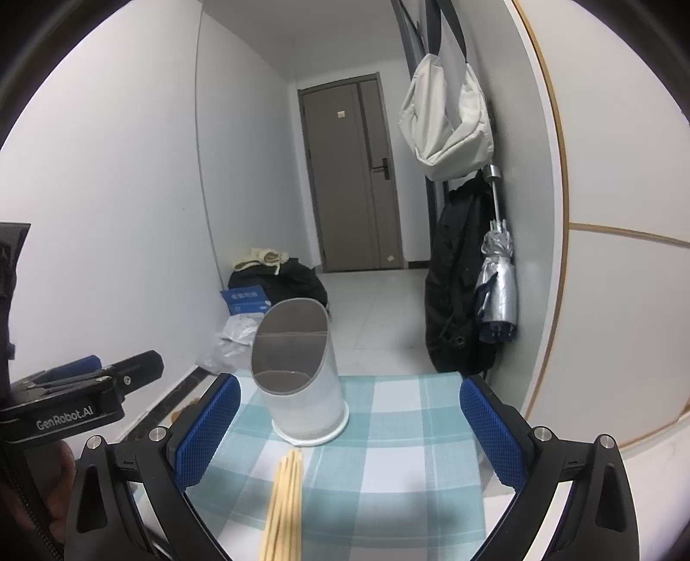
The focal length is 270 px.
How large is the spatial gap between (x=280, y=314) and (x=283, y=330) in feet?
0.075

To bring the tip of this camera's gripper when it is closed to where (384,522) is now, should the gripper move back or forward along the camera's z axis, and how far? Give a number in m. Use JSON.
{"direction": "forward", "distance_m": 0.075}

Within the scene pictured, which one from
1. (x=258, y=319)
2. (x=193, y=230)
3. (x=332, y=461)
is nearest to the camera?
(x=332, y=461)

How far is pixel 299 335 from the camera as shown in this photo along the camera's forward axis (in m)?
0.335

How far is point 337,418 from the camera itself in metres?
0.338

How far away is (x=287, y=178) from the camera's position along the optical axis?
219.5cm

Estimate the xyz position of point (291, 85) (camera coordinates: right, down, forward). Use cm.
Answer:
(-62.7, -221.5, 204.5)

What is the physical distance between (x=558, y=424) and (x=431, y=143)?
602 mm

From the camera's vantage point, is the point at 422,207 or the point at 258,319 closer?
the point at 258,319

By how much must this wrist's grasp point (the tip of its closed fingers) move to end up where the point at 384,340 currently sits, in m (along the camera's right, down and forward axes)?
(0.175, 0.182, 1.268)

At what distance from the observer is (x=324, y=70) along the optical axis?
6.397 ft

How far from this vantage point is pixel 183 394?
103.7 cm

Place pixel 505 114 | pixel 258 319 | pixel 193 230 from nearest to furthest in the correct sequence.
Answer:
pixel 505 114 < pixel 193 230 < pixel 258 319

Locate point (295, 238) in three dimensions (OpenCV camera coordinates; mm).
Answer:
(-521, -554, 2373)

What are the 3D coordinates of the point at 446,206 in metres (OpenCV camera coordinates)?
(0.192, -0.189, 0.495)

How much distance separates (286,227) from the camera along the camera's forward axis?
2.201 m

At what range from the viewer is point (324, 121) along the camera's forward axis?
220.5cm

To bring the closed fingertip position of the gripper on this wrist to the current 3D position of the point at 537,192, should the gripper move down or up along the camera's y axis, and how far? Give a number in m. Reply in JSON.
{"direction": "up", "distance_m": 0.192}

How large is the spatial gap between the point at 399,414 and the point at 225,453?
26.7 centimetres

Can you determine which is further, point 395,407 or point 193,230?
point 193,230

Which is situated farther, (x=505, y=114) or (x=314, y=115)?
(x=314, y=115)

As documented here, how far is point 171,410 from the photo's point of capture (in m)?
0.944

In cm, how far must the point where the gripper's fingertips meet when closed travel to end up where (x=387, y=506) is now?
21.4

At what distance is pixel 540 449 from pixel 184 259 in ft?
4.628

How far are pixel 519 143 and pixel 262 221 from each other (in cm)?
181.5

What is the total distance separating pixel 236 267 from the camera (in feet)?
4.818

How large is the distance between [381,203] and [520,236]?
7.146 feet
